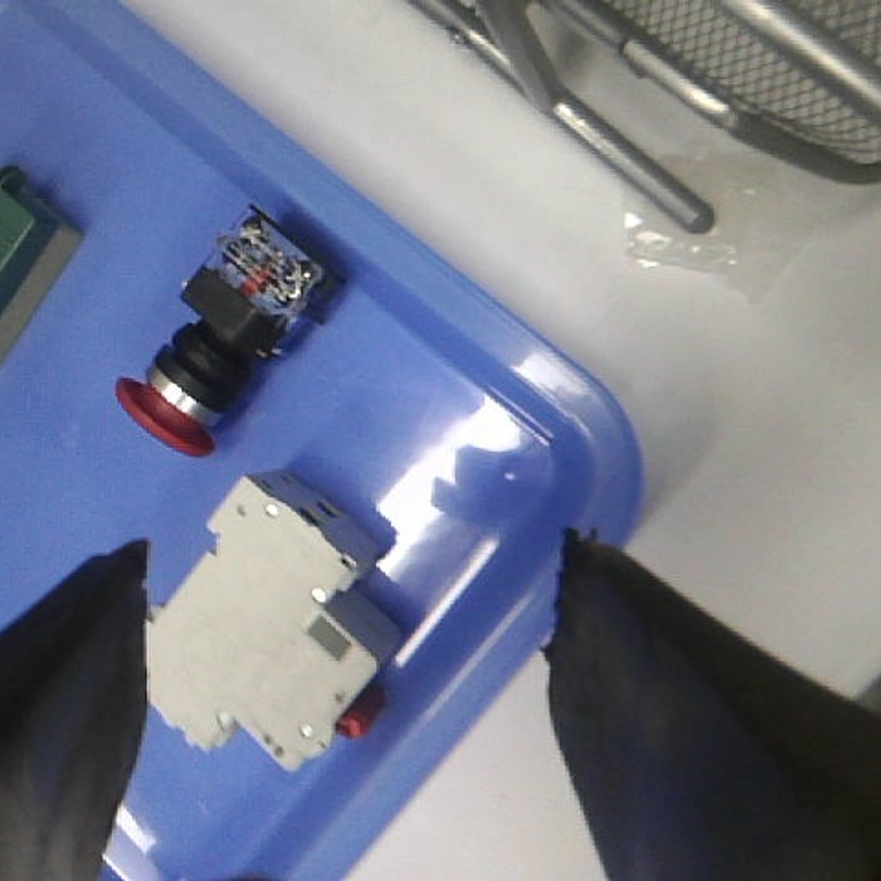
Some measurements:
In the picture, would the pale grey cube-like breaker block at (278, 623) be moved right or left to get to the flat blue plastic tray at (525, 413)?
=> Right.
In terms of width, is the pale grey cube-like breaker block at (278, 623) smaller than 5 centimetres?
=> No.
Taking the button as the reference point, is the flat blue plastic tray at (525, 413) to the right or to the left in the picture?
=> Right.
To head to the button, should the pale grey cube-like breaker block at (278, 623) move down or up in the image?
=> Up.
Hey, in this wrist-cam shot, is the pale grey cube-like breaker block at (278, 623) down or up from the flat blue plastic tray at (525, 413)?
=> Down.
